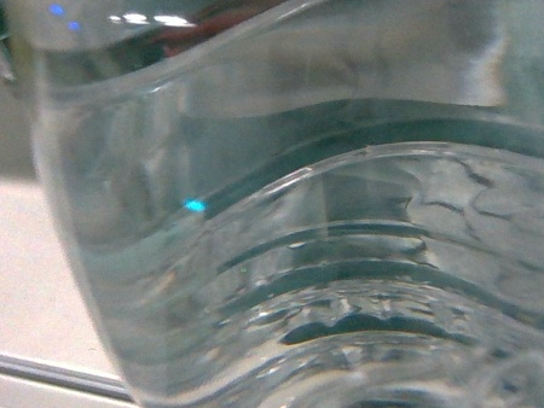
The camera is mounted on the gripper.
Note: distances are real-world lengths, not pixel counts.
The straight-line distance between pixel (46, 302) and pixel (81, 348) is 40 mm.
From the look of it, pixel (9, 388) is 255 mm from the camera.
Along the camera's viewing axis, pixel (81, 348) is 250 mm out.
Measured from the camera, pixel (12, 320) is 268 mm away.
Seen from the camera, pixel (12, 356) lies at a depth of 253 mm.
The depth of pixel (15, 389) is 254 mm.
